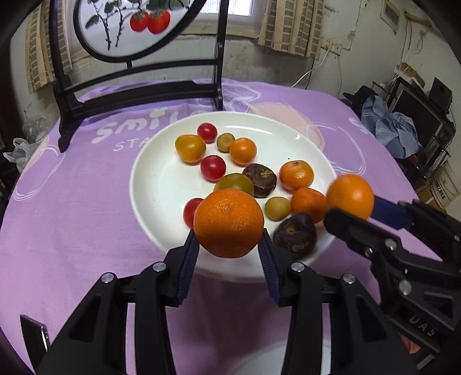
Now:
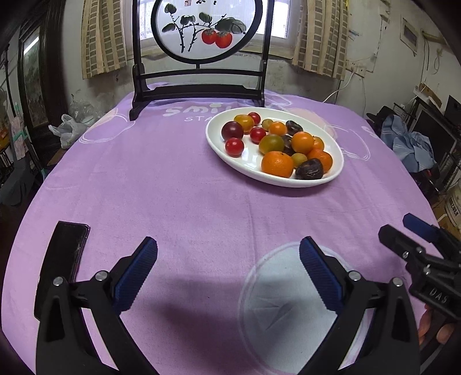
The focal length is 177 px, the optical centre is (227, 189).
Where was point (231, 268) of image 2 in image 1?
out of view
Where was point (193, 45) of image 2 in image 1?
[121, 37]
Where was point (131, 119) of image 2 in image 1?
[61, 150]
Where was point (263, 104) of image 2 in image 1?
[220, 104]
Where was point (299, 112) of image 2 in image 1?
[271, 109]
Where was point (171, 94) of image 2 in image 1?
[104, 106]
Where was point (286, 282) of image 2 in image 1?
out of view
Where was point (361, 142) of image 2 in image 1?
[353, 145]
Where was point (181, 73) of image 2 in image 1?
[109, 78]
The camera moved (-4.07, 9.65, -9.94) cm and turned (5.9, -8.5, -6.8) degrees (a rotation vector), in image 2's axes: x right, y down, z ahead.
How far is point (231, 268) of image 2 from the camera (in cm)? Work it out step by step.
Same point in image 1: out of view, so can't triangulate
Depth by eye ≈ 17.0 cm
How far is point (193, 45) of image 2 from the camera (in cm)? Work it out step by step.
Same point in image 1: (121, 37)
Lens distortion: too large to triangulate
Depth by eye ≈ 33.2 cm
